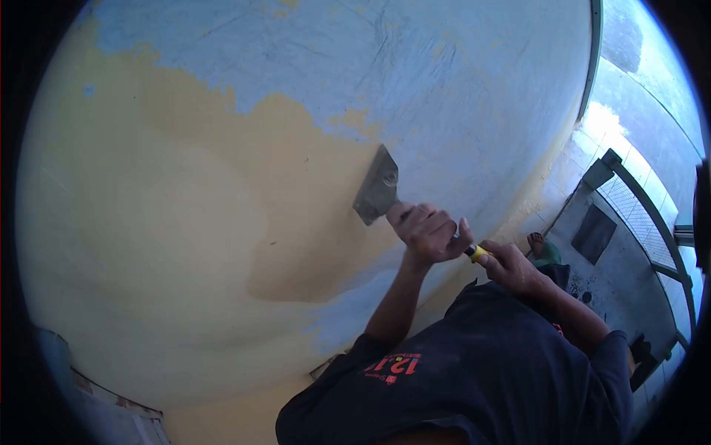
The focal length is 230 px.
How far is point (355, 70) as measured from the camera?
17.8cm

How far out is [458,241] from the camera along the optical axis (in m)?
0.279

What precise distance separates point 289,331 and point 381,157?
0.626 m

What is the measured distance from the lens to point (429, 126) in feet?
0.953

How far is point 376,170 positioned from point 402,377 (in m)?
0.258

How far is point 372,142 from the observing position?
0.840 ft

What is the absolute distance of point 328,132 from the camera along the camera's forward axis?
8.38 inches

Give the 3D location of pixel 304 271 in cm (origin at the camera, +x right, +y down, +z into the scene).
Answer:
(-10.4, 9.6, 38.5)

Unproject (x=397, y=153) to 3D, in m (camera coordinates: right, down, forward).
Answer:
(0.045, -0.083, 0.293)

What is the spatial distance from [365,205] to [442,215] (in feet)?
0.339

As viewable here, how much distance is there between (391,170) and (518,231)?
1.979 meters

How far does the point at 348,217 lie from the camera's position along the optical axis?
333 mm

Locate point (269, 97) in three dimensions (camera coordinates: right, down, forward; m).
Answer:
(-0.076, -0.095, 0.153)

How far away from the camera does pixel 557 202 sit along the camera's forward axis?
1.454 m

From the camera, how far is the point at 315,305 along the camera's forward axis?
565mm

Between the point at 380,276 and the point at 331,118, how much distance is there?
503mm

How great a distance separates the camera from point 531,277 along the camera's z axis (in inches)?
11.18

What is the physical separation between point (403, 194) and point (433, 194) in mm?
97
